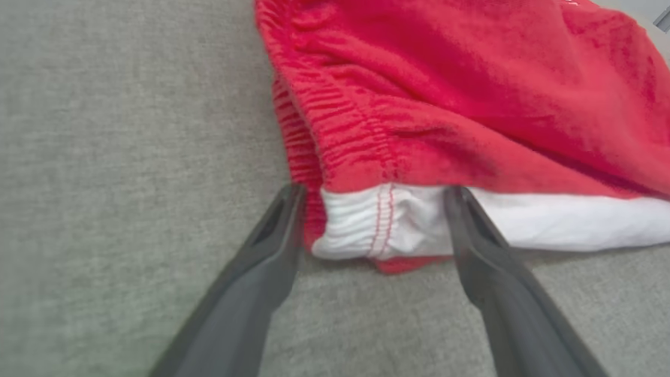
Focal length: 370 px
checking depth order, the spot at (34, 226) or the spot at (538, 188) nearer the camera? the spot at (34, 226)
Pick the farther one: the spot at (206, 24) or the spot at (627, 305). the spot at (206, 24)
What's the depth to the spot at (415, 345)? 10.3 cm
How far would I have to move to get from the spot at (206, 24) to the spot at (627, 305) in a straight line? 20.1 cm
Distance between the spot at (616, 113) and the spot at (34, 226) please 19.5 cm
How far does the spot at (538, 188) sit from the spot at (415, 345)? 6.7 cm
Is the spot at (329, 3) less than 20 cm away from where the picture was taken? yep
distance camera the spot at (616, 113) 13.4 cm
